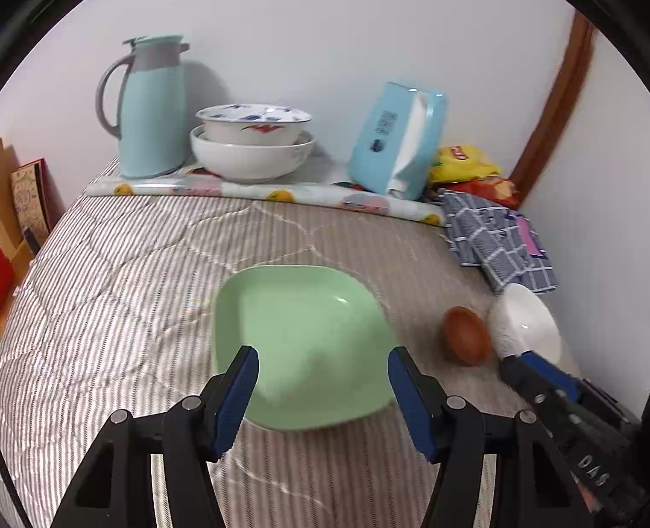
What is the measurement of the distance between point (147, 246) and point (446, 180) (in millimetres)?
514

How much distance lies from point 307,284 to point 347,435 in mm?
140

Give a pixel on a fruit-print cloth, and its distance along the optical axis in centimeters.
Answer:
[285,193], 35.4 centimeters

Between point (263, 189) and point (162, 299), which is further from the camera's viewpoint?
point (263, 189)

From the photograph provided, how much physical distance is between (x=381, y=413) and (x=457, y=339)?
0.124 m

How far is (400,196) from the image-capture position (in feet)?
1.355

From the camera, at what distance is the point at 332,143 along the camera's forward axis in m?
0.504

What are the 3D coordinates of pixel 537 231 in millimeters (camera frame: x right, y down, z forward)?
(575, -101, 537)

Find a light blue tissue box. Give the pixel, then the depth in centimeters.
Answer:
[396, 141], 36.7 centimeters

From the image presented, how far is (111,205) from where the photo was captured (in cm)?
28.9

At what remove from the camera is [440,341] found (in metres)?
0.265

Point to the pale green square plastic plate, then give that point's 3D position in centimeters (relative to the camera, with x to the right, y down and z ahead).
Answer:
(302, 342), at (-1.9, 6.7, 21.7)

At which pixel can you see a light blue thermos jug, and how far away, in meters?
(150,107), 0.273 meters

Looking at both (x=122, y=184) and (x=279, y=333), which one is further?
(x=122, y=184)

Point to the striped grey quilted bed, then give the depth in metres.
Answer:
[127,287], 0.218 metres

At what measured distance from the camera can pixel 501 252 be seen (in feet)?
1.066

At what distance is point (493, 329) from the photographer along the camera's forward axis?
25.8 centimetres

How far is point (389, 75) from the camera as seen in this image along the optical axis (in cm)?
40.4

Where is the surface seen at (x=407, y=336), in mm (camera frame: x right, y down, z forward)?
(87, 75, 260)

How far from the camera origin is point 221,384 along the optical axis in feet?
0.263

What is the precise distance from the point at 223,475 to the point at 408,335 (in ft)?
0.722

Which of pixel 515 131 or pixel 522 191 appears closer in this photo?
pixel 515 131
